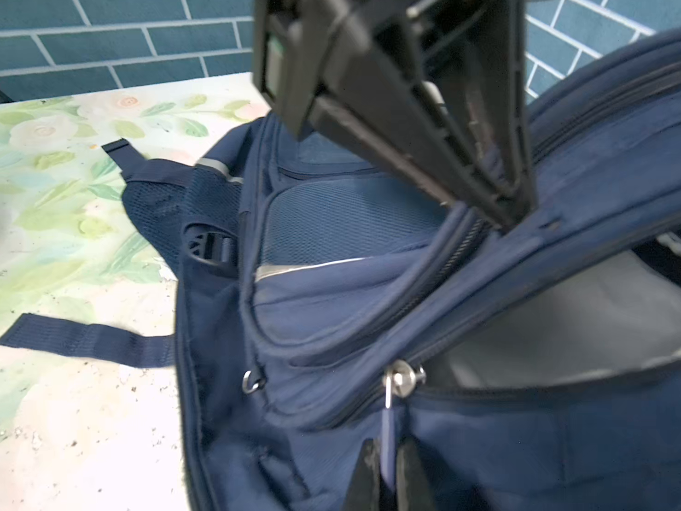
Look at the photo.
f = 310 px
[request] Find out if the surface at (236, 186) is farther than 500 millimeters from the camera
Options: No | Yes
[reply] No
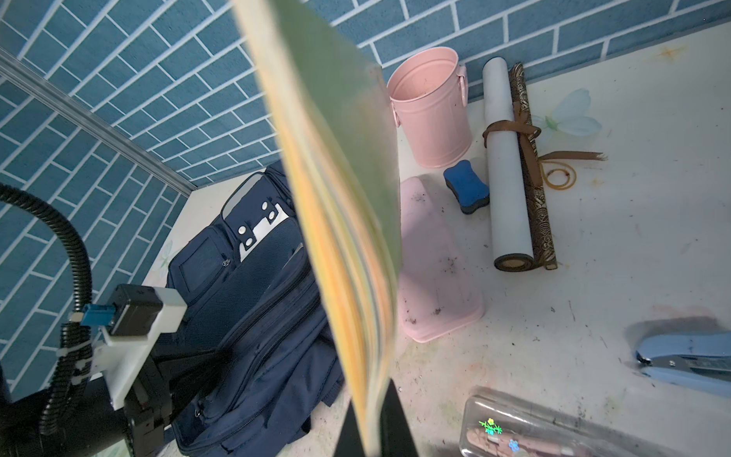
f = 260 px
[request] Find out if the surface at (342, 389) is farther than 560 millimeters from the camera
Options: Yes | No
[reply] No
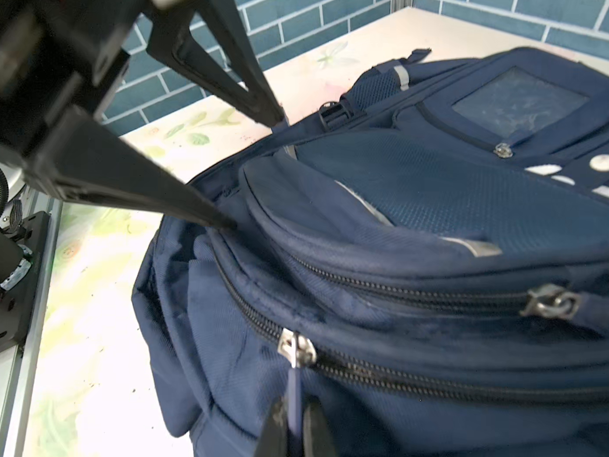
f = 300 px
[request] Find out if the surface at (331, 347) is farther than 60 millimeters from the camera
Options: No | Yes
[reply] Yes
